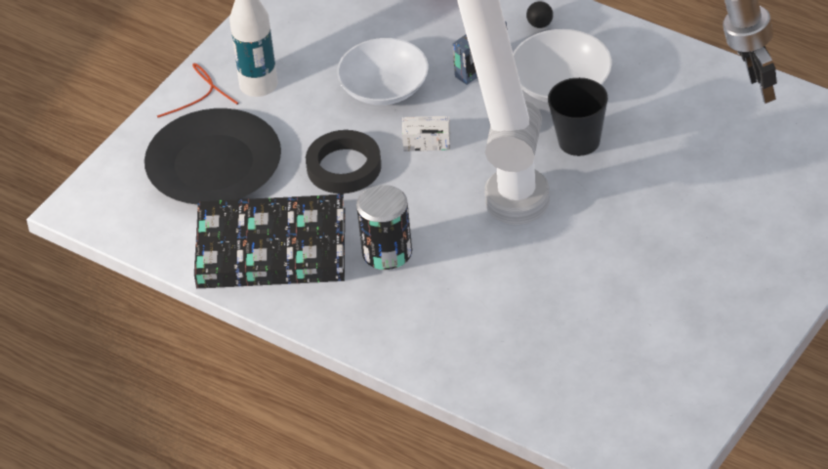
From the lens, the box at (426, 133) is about 4.38 meters away.
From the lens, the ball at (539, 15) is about 4.54 meters away.
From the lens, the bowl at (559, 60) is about 4.51 meters away.
